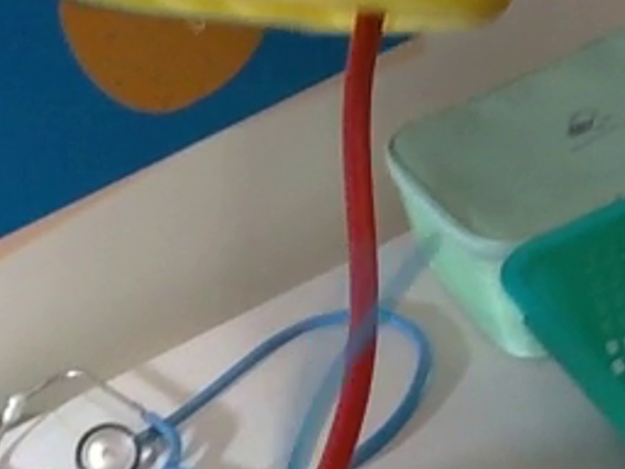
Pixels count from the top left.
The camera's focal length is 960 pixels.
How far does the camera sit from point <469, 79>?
84.9 cm

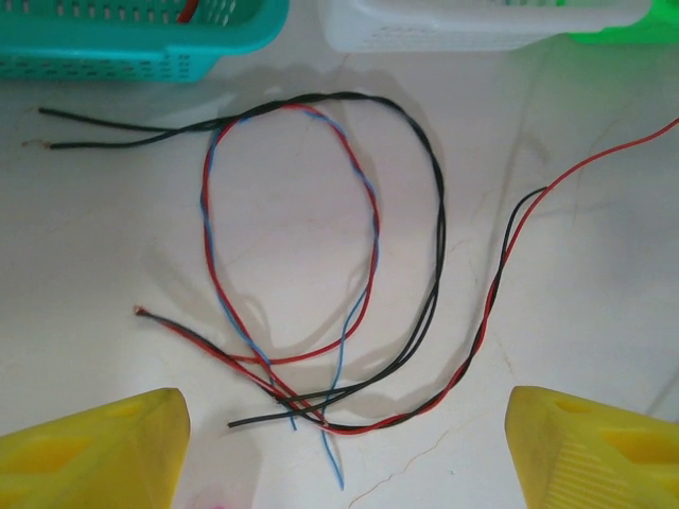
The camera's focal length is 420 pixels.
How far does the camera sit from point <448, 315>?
33.8 cm

